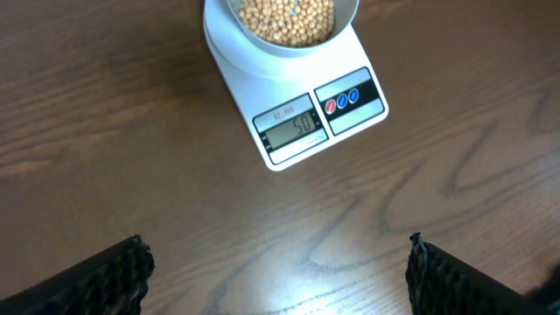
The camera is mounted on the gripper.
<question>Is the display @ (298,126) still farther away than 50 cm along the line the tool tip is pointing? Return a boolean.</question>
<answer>False</answer>
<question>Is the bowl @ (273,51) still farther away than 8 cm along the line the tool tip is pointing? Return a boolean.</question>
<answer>True</answer>
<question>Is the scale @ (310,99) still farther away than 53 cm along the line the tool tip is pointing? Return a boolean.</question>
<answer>False</answer>
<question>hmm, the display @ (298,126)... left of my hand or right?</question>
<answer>Right.</answer>
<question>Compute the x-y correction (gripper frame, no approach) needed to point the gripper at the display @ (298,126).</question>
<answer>Right by 1.7 cm and down by 3.2 cm.</answer>
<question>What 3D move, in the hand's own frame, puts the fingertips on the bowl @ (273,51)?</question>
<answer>Left by 0.8 cm, up by 4.5 cm and forward by 20.2 cm.</answer>
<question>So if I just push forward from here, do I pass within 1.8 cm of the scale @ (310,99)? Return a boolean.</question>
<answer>False</answer>
